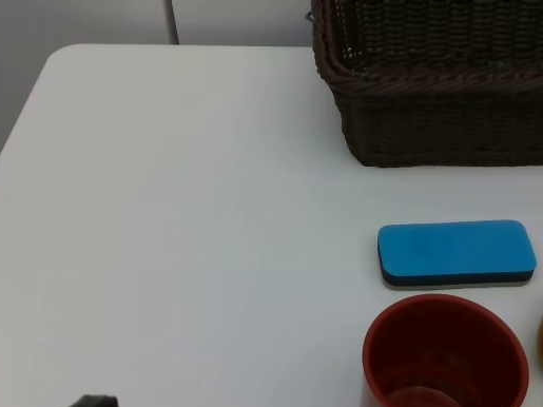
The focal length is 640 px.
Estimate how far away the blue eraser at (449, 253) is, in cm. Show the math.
Real size ≈ 11.5 cm
Edge pixels: (379, 255), (533, 251)
Size in the image = √((533 − 379)² + (255 − 251)²) = 154 px
Distance = focal length × real size / size in the image = 640 × 11.5 / 154 = 47.8 cm
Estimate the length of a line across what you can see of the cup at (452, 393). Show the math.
Real size ≈ 8.2 cm
Edge pixels: (363, 390), (524, 396)
Size in the image = √((524 − 363)² + (396 − 390)²) = 161 px
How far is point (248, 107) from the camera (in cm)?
62.7
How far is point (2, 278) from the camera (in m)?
0.481
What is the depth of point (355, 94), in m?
0.483
